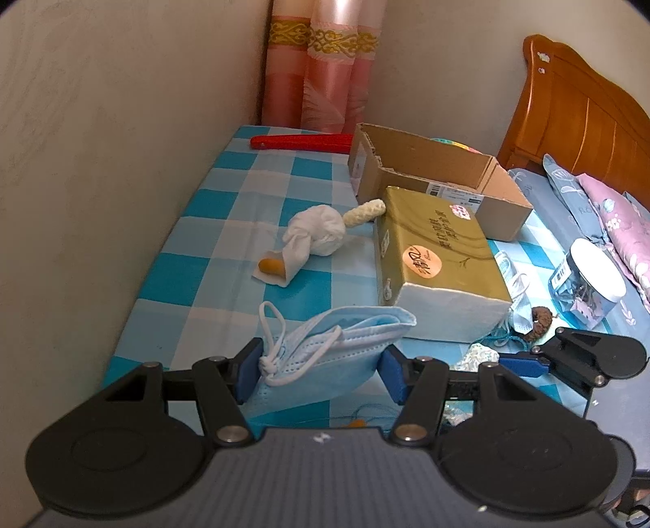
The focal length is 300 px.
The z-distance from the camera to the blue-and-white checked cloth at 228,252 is 27.1 cm.
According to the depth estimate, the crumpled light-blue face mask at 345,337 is 12.6 cm from the camera.
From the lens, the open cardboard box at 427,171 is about 42.1 cm away.
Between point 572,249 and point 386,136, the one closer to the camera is point 572,249.
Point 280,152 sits 43.0 cm from the camera.
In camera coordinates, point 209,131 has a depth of 34.3 cm.
